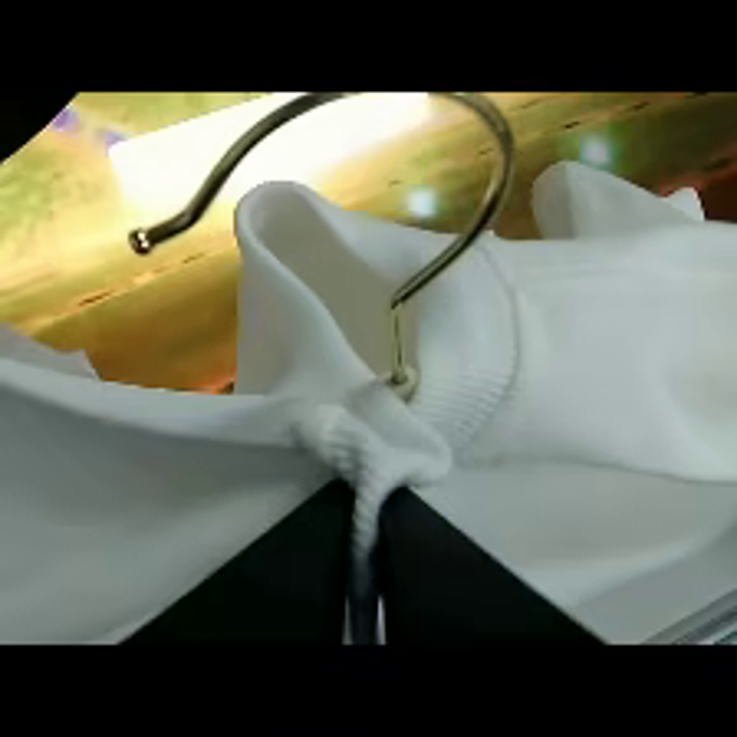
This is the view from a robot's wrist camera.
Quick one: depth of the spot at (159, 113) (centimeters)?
Looks like 54.9 cm.

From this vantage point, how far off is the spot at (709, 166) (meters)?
Around 0.627 m.

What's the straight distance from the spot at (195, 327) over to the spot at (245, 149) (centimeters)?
About 13.0 cm apart.

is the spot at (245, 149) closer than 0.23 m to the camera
no

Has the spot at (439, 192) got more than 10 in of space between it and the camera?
yes

